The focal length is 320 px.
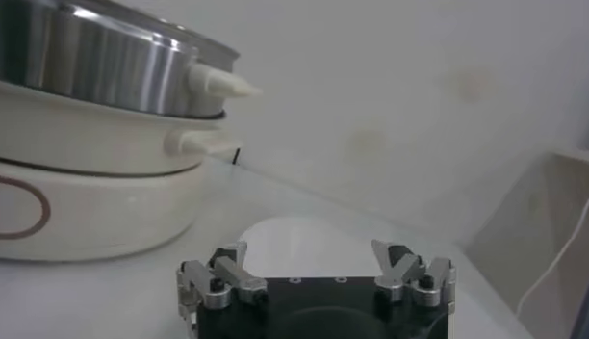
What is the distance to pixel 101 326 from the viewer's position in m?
0.236

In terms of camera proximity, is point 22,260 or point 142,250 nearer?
point 22,260

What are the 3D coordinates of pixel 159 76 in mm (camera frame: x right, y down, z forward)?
(-112, -77, 264)

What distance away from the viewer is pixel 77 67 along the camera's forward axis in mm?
228

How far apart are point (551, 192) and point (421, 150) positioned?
28.2 cm

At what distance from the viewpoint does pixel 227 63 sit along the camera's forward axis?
0.333m

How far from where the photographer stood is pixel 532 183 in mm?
647

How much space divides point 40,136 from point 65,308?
0.132m

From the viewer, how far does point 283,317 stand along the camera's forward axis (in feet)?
0.440

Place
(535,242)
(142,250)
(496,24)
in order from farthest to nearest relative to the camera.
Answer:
(535,242) > (496,24) > (142,250)

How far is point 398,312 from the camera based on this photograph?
139 mm

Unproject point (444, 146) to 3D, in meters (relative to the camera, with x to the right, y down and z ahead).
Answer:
(0.310, -0.047, 0.654)

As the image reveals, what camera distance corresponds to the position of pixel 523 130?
0.630m

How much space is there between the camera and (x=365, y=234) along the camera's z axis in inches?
22.47

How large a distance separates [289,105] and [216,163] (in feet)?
0.660

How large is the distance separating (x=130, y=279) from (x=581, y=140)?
811 millimetres

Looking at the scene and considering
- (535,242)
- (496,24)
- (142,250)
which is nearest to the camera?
(142,250)

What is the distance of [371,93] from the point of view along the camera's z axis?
0.654m

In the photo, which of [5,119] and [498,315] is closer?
[5,119]

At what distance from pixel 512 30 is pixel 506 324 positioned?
20.48 inches

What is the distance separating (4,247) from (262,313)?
0.781ft

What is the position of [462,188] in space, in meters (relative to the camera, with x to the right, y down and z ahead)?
(0.356, 0.040, 0.666)

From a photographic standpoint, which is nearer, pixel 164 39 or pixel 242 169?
pixel 164 39
